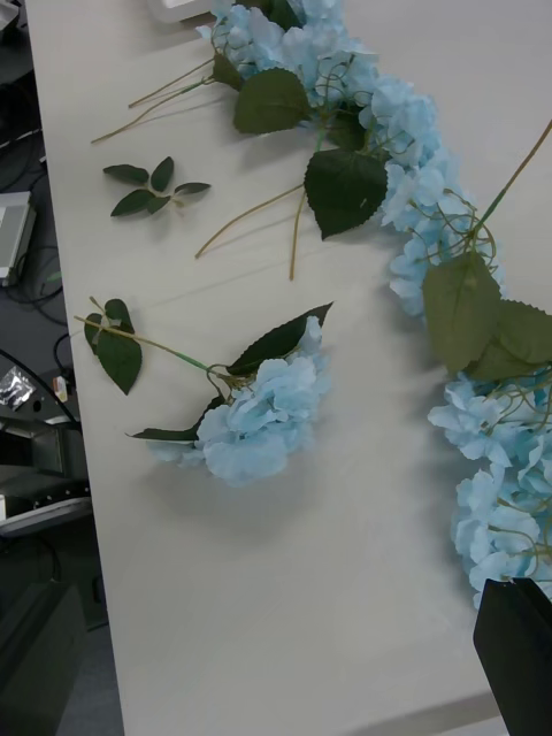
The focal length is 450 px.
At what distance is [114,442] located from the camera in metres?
0.456

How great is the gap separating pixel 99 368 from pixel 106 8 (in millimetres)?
652

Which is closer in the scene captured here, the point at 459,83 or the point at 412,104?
the point at 412,104

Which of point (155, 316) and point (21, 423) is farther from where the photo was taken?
point (21, 423)

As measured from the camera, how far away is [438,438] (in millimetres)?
416

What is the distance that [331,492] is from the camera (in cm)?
41.1

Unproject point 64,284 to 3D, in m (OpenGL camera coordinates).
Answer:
(-0.245, 0.102, -0.538)

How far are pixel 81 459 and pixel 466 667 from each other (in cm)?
73.6

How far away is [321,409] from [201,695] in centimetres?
26.2

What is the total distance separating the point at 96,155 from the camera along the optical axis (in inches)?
24.16

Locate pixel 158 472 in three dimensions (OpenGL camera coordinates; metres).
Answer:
(-0.109, -0.100, -0.439)

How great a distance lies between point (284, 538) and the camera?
1.317 ft

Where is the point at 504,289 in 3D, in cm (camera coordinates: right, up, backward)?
(23.6, 8.1, -45.4)

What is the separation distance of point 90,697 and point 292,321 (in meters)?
1.037

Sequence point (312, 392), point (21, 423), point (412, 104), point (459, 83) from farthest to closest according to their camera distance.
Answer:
1. point (21, 423)
2. point (459, 83)
3. point (412, 104)
4. point (312, 392)

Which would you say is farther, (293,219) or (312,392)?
(293,219)

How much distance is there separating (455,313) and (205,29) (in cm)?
54.6

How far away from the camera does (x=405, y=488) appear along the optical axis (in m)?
0.404

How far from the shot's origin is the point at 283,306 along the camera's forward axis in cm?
48.8

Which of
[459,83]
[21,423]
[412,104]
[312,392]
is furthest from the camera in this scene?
[21,423]

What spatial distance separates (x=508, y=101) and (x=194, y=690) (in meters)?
0.721

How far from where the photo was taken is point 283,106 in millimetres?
541

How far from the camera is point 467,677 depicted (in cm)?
34.7
